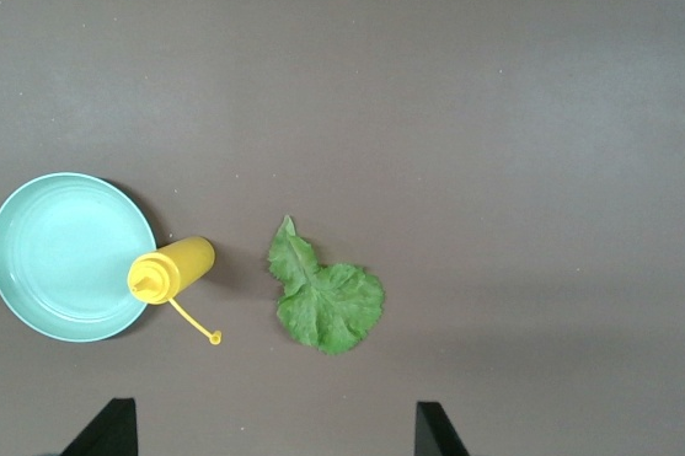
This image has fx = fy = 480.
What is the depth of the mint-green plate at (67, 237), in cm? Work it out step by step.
Real span ≈ 19.6 cm
Opposite edges: (57, 338), (82, 175)
Span in the image = √((82 − 57)² + (338 − 175)²) = 165 px
Depth = focal length × real span ÷ span in the image = 480 × 19.6 ÷ 165 = 57.0 cm
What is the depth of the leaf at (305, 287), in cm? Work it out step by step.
Real span ≈ 14.2 cm
Opposite edges: (270, 263), (368, 331)
Span in the image = √((368 − 270)² + (331 − 263)²) = 119 px
Depth = focal length × real span ÷ span in the image = 480 × 14.2 ÷ 119 = 57.3 cm
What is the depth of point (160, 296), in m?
0.417
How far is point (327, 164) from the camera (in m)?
0.544
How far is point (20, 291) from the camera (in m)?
0.564
